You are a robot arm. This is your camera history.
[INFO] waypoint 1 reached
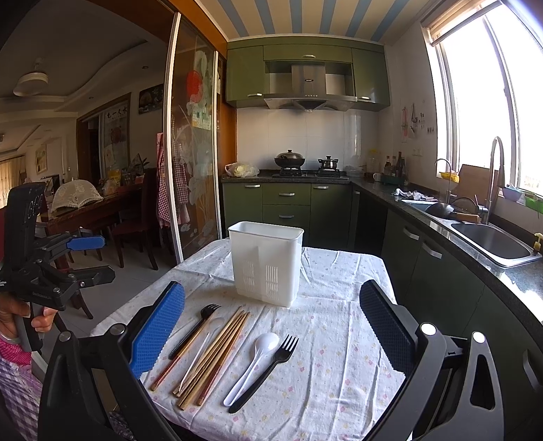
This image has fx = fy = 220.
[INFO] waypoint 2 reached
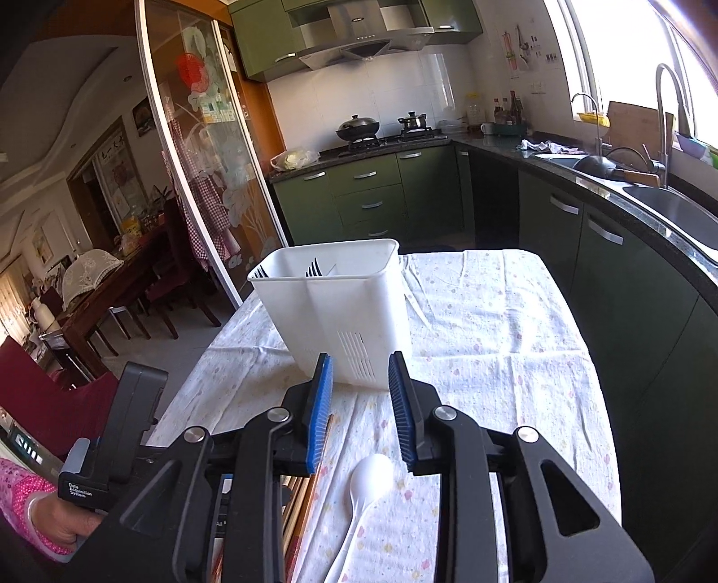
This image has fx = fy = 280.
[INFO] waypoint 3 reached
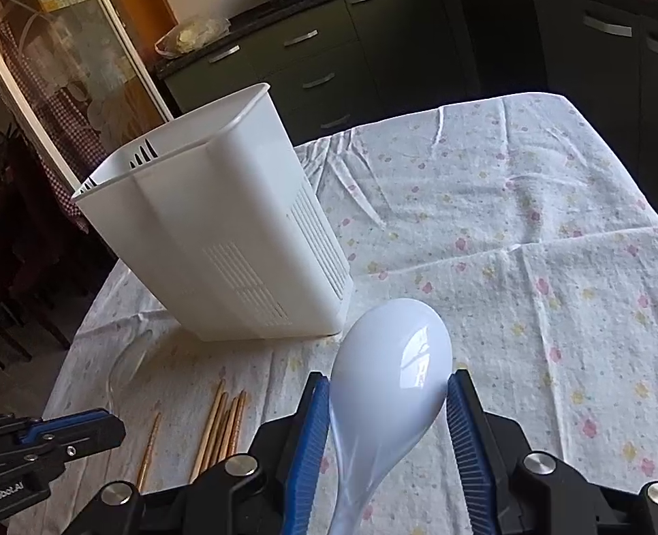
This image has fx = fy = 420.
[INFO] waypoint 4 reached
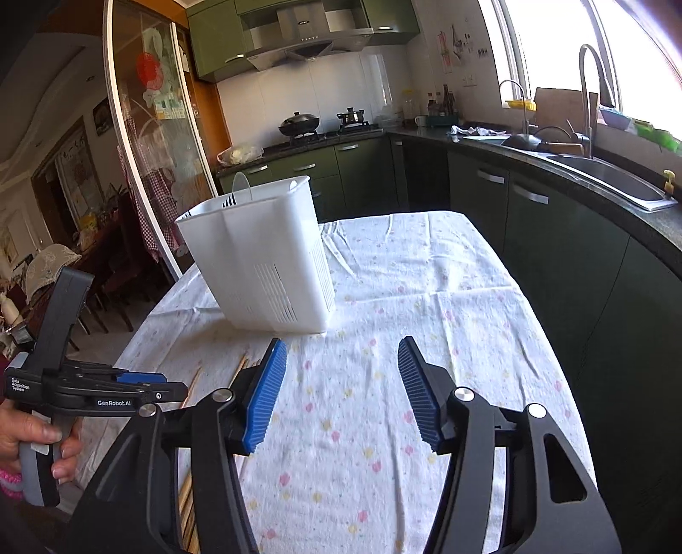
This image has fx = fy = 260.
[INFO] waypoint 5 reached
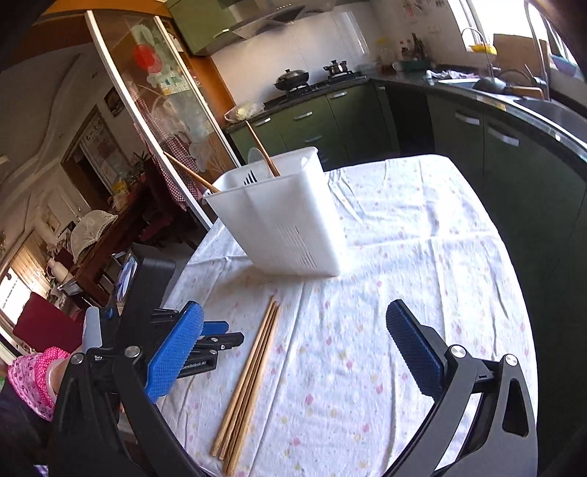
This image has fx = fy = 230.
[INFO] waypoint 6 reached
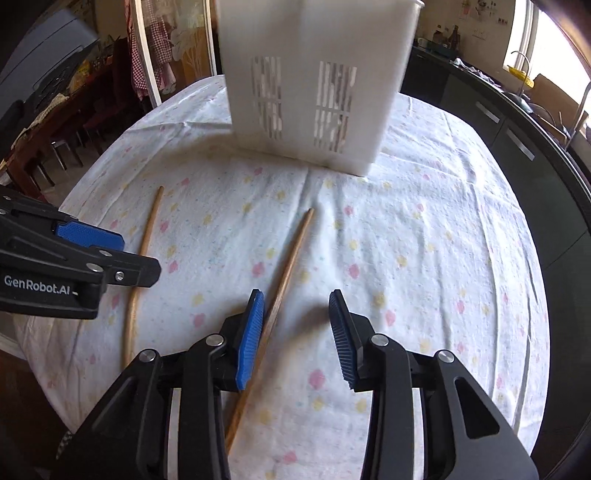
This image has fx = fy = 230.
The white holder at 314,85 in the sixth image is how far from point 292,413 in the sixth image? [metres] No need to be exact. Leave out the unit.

0.2

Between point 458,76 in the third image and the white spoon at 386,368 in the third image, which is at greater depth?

point 458,76 in the third image

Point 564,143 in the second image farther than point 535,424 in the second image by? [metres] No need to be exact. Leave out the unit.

0.7

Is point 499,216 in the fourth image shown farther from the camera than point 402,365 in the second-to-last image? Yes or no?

yes

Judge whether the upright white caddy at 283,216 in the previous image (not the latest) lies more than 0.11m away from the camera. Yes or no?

yes

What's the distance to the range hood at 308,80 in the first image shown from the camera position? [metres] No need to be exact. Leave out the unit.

1.9

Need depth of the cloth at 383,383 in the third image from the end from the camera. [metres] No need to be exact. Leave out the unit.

0.2

